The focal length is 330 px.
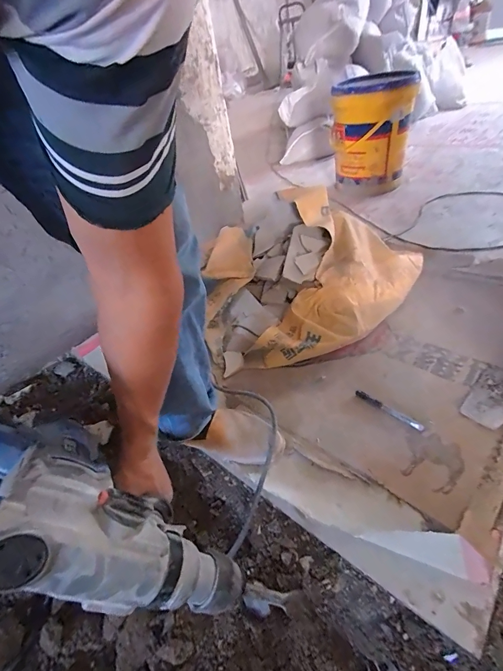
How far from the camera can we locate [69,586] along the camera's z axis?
0.276 metres

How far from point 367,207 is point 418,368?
773mm

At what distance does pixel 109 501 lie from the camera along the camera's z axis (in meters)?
0.304

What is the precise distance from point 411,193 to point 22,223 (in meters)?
1.603

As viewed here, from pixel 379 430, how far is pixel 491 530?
7.57 inches

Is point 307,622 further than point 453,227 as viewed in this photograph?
No

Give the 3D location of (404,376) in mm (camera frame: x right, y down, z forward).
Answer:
(306, 81, 669)

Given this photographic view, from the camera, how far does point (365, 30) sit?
2017mm

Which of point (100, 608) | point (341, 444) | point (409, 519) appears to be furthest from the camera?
point (341, 444)

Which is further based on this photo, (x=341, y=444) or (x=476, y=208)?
(x=476, y=208)

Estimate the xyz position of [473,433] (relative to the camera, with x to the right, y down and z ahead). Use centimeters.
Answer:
(36.8, 16.2, 55.4)

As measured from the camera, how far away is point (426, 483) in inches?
19.87

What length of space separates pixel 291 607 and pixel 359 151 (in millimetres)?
1418

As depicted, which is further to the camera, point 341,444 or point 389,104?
point 389,104

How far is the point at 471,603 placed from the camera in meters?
0.394

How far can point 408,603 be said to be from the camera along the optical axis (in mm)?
409

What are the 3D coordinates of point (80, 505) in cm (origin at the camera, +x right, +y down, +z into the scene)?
(-15.5, 15.4, 30.4)

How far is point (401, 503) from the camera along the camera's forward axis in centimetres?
48.5

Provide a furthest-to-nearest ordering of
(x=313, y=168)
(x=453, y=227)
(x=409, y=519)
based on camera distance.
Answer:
(x=313, y=168)
(x=453, y=227)
(x=409, y=519)

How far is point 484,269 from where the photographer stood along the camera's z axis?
0.874 m

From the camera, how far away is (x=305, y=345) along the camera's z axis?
69.5 cm

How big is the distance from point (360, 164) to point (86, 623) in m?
1.504

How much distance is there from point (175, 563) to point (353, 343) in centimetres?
53.8
